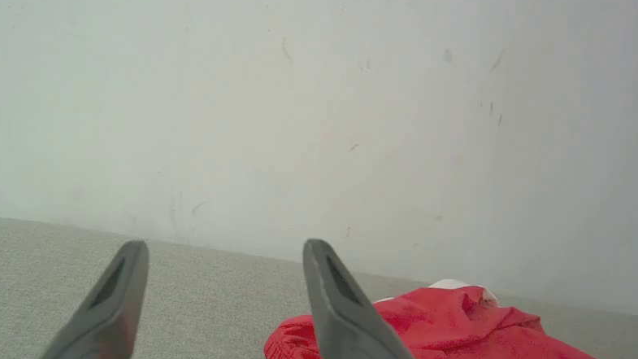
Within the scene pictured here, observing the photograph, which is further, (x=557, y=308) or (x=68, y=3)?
(x=557, y=308)

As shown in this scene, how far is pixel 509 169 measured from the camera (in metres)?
0.608

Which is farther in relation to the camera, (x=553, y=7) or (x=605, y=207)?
(x=605, y=207)

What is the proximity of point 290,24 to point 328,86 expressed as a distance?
0.293 ft

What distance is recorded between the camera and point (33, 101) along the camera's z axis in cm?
46.3

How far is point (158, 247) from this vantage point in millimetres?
412

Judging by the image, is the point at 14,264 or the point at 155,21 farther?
the point at 155,21

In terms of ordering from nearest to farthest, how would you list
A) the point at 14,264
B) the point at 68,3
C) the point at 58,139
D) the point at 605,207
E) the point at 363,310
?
the point at 363,310 → the point at 14,264 → the point at 68,3 → the point at 58,139 → the point at 605,207

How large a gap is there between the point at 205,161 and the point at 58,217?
23.9 cm

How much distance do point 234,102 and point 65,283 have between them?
299mm

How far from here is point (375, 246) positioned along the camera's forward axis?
24.69 inches

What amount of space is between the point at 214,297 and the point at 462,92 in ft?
1.326

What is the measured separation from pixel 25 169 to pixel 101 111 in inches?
5.79

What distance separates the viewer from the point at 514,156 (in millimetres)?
601

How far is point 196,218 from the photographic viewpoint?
0.565 metres

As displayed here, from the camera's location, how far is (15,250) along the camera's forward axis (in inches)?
13.33

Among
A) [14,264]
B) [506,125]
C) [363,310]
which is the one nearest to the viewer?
[363,310]

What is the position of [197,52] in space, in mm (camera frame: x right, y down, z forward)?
(-150, -157, 481)

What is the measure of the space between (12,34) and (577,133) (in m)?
0.743

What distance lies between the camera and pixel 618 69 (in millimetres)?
571

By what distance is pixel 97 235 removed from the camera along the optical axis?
40.5 centimetres

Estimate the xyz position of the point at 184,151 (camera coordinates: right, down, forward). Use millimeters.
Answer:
(-182, -38, 524)

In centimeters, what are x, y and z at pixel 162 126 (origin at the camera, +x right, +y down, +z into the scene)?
(-20.7, -7.1, 50.7)
